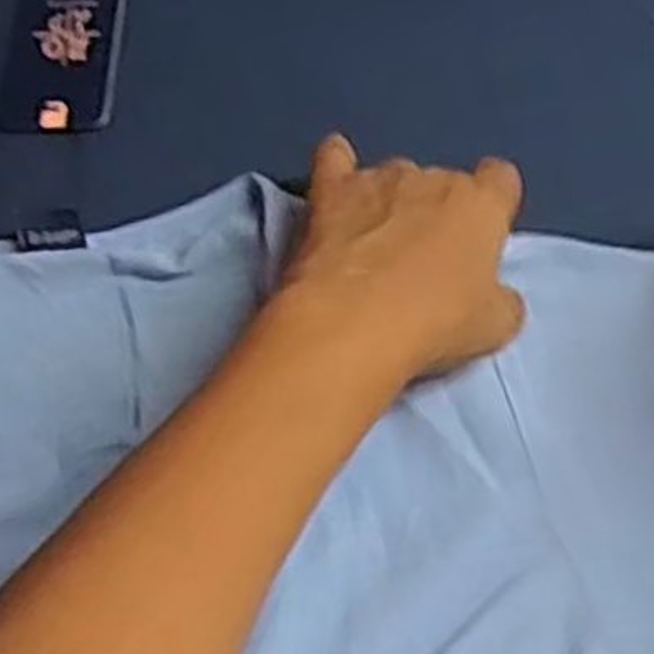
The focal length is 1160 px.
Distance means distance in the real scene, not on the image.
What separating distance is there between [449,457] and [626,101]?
0.190 metres

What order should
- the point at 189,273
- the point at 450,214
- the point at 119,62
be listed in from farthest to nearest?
1. the point at 119,62
2. the point at 189,273
3. the point at 450,214

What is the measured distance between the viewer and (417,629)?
41.4 centimetres

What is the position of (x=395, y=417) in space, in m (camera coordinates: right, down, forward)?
(0.026, 0.034, 0.442)

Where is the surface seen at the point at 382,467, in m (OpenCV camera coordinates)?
(0.021, 0.053, 0.437)

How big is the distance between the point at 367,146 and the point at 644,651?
24.9 cm

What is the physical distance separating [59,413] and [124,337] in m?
0.040

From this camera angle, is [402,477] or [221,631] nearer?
[221,631]

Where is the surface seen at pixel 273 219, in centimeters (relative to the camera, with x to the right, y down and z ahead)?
(-2.1, -4.2, 45.6)

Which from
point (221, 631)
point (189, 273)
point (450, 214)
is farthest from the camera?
point (189, 273)

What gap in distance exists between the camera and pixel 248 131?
0.531 meters

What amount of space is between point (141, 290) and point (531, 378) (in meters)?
0.160

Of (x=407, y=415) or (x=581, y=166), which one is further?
(x=581, y=166)

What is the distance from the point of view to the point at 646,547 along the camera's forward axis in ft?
1.393

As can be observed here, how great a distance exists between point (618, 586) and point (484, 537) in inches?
2.03

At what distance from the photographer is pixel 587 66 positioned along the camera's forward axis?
0.526m

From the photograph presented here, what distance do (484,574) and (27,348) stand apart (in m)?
0.197

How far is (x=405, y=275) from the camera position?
1.253 ft

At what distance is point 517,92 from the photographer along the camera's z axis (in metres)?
0.531

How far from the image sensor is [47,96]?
1.679 ft

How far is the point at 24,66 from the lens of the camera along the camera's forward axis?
1.709ft

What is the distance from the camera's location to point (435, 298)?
38.4cm

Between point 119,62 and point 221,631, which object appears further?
point 119,62
